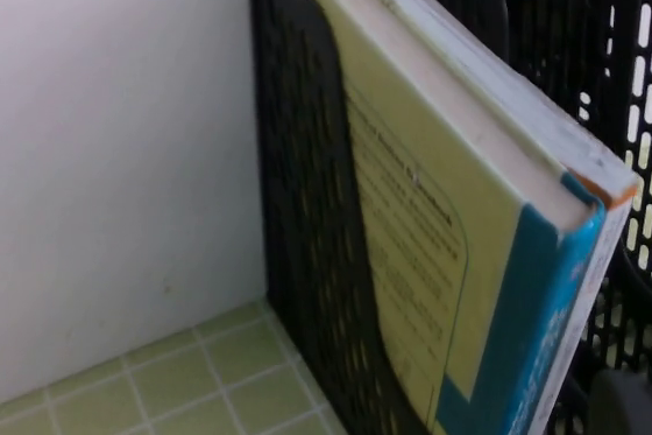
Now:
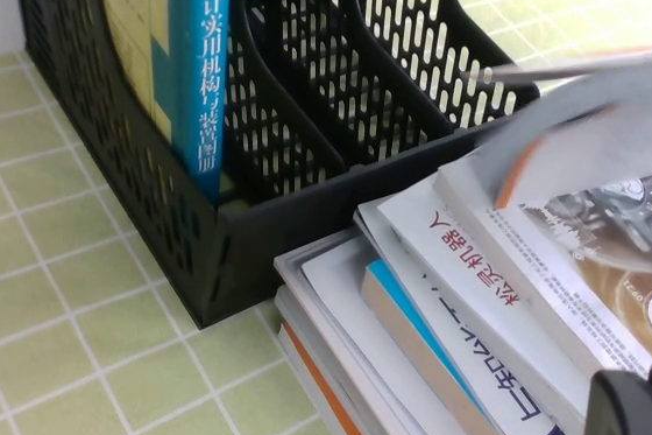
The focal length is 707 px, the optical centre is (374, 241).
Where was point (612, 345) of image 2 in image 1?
out of view
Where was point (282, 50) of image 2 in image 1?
hidden
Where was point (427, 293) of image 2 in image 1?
out of view
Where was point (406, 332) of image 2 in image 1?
out of view
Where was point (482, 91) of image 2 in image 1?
out of view
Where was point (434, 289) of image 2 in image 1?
out of view
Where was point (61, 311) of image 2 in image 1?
out of view
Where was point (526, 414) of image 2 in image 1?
out of view
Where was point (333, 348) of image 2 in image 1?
out of view
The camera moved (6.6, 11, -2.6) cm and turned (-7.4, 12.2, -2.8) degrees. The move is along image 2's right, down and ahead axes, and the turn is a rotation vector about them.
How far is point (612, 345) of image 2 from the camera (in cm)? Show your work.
In image 1: out of view, so can't triangulate
Estimated depth ≈ 33.5 cm
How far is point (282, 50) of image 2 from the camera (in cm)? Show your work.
In image 1: hidden, so can't triangulate
Estimated depth ≈ 56.6 cm
